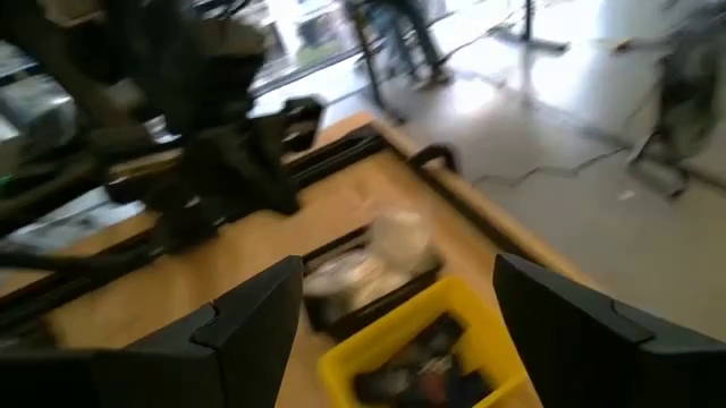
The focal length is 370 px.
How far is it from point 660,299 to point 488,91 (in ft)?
5.621

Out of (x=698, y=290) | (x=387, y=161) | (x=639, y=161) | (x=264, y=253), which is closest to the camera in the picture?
(x=264, y=253)

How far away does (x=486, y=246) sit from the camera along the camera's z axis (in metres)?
0.448

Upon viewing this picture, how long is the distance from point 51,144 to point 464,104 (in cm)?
215.6

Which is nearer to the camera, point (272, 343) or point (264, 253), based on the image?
point (272, 343)

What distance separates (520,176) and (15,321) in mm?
1804

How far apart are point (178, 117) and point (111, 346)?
387mm

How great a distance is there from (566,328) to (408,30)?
2.827 meters

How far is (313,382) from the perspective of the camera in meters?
0.374

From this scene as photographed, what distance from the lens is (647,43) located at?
7.977 feet

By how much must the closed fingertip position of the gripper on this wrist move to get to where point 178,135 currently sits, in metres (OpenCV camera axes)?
(-0.147, -0.067, 0.150)

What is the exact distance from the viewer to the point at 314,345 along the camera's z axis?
406 millimetres

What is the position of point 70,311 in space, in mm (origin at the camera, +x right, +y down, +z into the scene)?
(-457, 164, 553)

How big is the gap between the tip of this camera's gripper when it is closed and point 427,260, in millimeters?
285

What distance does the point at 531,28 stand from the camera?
2942 mm

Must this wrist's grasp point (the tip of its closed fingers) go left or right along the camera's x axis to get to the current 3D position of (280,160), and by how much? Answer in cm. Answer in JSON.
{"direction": "left", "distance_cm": 7.7}

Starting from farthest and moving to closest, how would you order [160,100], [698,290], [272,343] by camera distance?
[698,290] > [160,100] > [272,343]

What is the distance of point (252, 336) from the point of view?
70 millimetres

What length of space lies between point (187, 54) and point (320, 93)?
2.990 metres

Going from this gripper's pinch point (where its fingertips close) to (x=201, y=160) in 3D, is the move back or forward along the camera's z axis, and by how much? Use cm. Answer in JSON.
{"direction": "forward", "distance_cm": 14.7}

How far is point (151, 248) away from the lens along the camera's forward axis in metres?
0.587

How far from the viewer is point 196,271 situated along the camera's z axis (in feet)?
1.802

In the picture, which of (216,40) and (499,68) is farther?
(499,68)

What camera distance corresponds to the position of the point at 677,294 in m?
1.180

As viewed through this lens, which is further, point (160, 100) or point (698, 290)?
point (698, 290)

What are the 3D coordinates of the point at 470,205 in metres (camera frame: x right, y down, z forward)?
(0.134, 0.002, 0.496)

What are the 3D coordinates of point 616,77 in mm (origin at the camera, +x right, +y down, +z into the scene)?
(1498, -770, 2216)
